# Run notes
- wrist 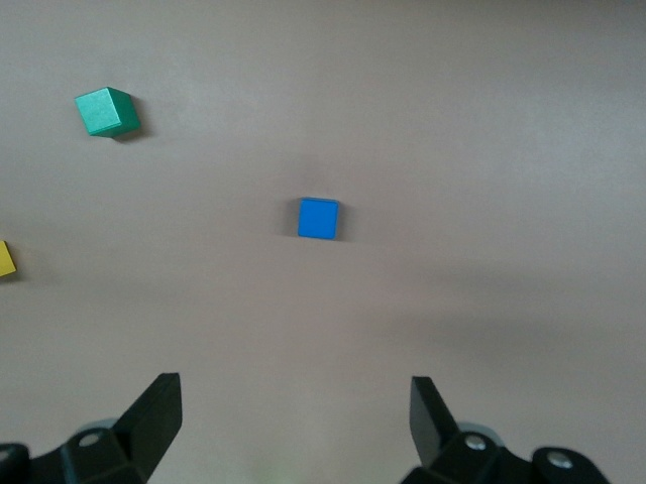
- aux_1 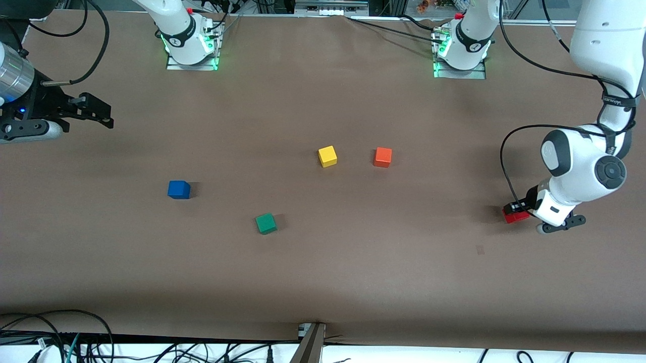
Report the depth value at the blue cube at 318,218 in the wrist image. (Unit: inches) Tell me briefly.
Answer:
Estimated at 20.2 in.
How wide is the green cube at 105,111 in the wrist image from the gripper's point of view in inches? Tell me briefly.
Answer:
The green cube at 105,111 in the wrist image: about 2.7 in.
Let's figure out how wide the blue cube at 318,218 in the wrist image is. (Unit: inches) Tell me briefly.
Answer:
Something like 2.1 in.
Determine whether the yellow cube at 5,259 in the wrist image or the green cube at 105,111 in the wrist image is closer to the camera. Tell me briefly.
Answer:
The green cube is nearer.
